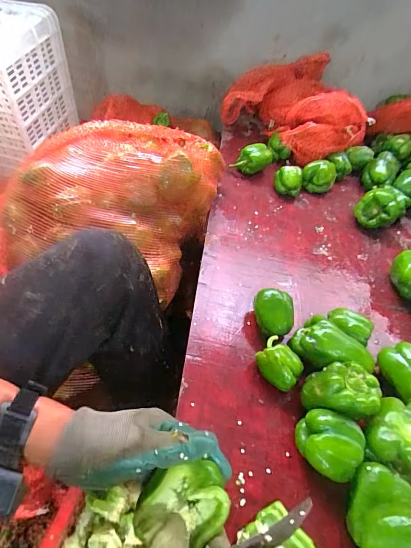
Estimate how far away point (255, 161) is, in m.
0.82
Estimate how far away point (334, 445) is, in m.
0.39
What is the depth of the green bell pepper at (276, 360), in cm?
49.7
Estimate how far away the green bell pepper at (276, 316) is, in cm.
55.1
